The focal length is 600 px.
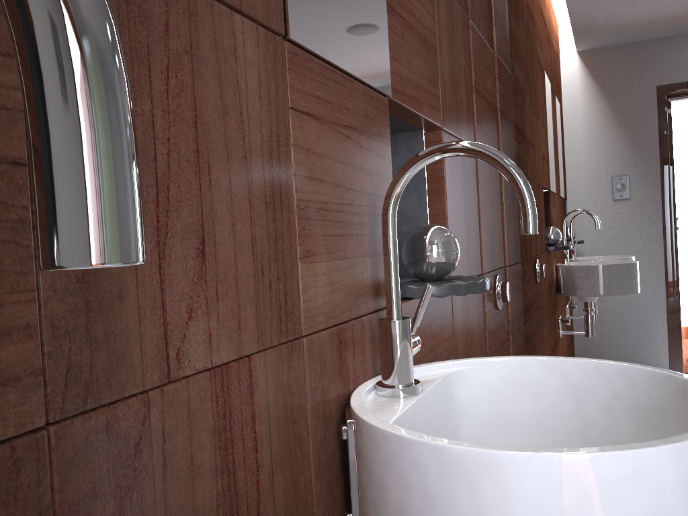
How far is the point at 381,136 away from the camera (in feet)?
2.89

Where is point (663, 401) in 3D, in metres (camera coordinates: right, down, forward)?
(0.40, 0.18, 0.75)

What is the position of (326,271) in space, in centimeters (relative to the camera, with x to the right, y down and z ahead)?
(-2, 2, 70)

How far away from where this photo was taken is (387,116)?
91 centimetres

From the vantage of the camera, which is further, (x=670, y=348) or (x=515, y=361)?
(x=670, y=348)

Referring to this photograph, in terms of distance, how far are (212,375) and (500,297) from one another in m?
1.24

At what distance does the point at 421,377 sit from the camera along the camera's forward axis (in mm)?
838

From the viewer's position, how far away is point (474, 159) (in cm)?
147

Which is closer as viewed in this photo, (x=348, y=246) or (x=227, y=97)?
(x=227, y=97)

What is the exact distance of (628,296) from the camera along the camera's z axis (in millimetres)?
1921

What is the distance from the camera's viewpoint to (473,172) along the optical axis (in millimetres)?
1455

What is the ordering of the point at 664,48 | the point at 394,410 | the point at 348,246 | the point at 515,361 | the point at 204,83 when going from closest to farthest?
the point at 204,83 → the point at 394,410 → the point at 348,246 → the point at 515,361 → the point at 664,48

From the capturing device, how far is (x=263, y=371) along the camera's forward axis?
0.56 metres

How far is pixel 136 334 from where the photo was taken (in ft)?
1.37

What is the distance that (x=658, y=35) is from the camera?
6.08 feet

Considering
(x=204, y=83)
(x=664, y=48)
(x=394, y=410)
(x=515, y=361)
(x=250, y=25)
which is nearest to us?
(x=204, y=83)

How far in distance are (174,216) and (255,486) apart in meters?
0.26

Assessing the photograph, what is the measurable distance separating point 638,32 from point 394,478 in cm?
182

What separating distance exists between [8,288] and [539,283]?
1.90 metres

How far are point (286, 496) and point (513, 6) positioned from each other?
191 centimetres

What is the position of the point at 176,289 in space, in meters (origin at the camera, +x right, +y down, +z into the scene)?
(-0.13, 0.02, 0.46)

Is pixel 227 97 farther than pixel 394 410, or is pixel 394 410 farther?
pixel 394 410

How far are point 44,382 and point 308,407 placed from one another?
1.09 ft
